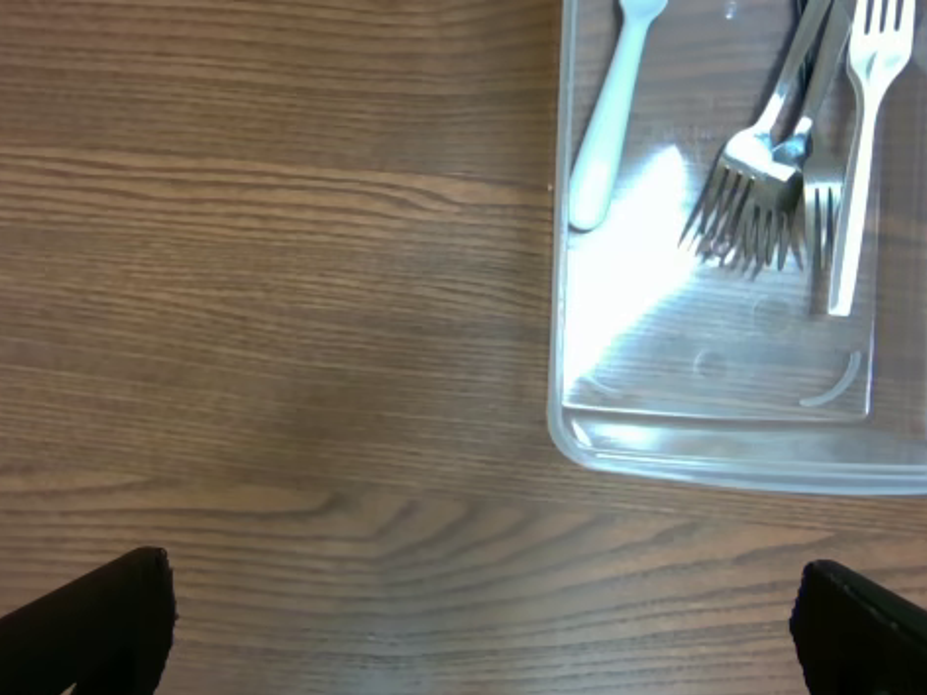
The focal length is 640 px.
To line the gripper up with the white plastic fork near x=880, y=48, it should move 7.6 inches to the right and 2.8 inches up.
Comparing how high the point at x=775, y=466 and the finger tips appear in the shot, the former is higher.
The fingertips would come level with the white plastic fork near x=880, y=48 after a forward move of 10.8 inches.
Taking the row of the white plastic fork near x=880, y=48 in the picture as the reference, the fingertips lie below it.
